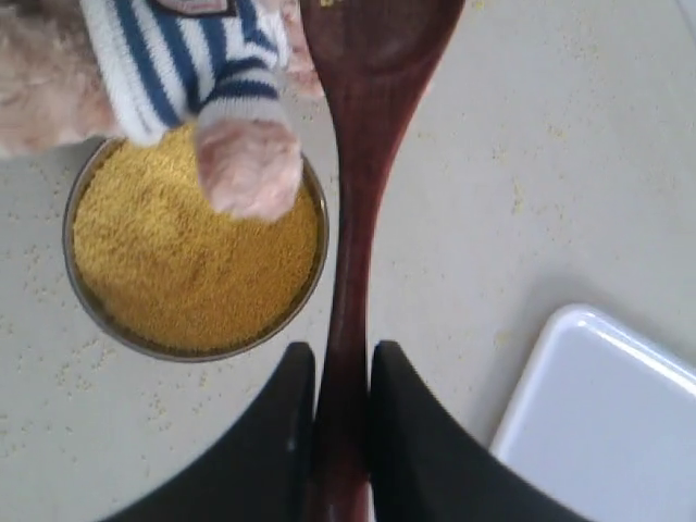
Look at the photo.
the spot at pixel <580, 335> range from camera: 0.399 m
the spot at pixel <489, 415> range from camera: 0.380 m
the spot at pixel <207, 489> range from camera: 0.064 m
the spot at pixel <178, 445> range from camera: 0.337 m
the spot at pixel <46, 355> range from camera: 0.328 m
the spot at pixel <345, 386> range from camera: 0.101 m
